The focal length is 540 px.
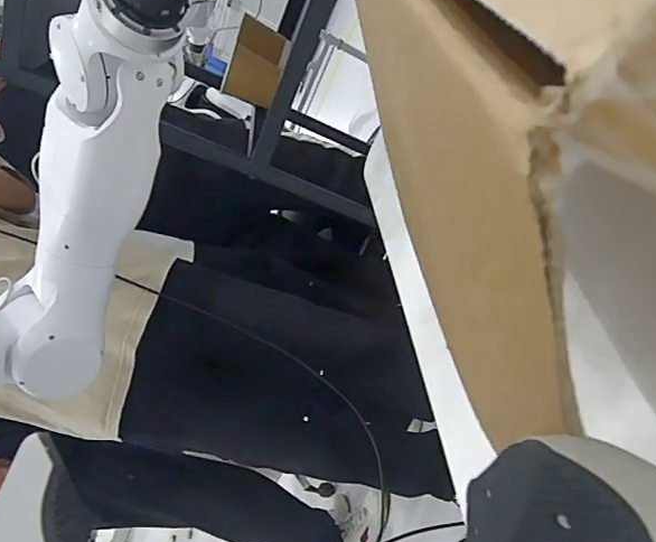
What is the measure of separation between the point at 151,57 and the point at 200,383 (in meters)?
0.515

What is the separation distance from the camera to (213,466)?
1226mm

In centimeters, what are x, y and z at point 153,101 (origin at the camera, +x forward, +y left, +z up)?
(49.3, 15.1, 13.8)

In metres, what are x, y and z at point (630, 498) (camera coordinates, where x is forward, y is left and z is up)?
(0.071, -0.043, -0.033)

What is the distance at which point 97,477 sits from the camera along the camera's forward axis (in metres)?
1.095

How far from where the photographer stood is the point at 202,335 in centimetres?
84.3

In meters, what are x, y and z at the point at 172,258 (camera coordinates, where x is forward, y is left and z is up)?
(0.892, 0.256, 0.010)

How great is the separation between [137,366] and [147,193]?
36.3 centimetres

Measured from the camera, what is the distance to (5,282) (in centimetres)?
82.1

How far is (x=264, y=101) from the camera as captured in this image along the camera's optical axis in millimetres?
853

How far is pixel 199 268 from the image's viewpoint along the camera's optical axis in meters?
0.892

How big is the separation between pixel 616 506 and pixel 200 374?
819 millimetres

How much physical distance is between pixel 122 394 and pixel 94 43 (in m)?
0.521

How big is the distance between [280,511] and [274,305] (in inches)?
25.21

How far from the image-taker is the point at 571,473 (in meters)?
0.079

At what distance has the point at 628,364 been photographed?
0.236 m

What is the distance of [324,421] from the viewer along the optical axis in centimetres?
91.2

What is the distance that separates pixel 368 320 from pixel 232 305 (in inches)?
9.70
